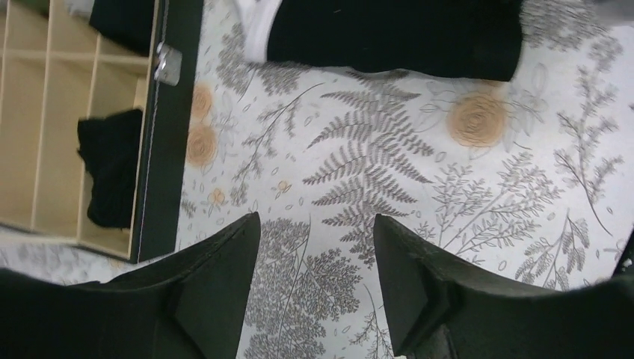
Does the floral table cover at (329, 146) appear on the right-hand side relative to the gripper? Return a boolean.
true
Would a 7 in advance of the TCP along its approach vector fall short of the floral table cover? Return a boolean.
false
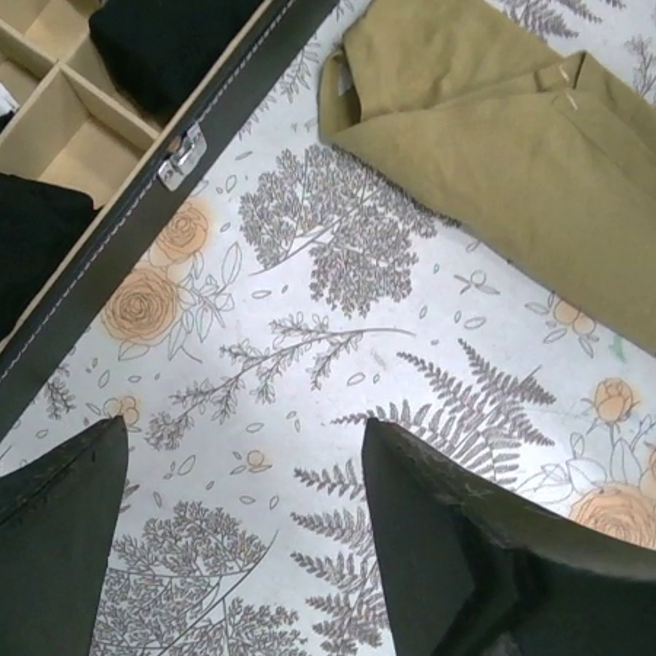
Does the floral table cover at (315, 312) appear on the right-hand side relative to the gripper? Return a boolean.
true
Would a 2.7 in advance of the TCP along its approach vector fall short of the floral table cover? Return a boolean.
true
